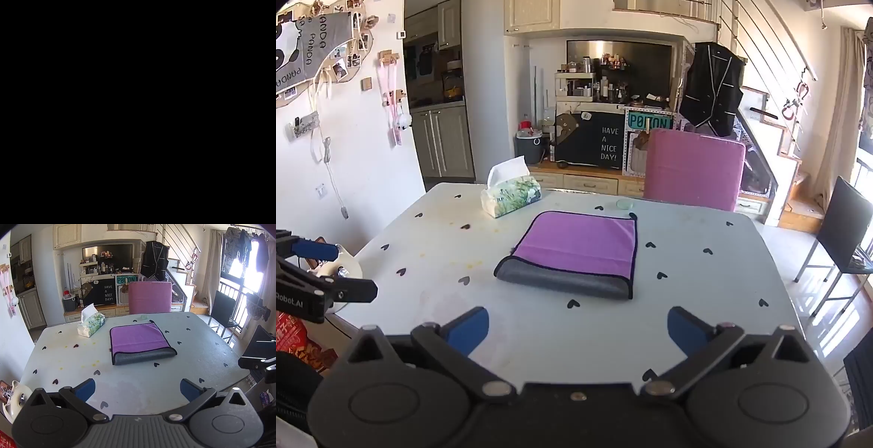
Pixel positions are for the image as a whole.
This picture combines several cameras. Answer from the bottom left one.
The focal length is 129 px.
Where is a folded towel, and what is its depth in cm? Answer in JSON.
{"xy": [138, 339], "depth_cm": 68.4}
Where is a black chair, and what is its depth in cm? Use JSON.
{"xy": [222, 310], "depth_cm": 157.1}
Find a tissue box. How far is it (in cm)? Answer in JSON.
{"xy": [91, 325], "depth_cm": 67.9}
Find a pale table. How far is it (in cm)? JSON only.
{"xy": [120, 387], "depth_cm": 46.4}
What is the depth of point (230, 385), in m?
0.46
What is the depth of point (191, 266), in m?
1.94
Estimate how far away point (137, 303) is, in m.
2.02
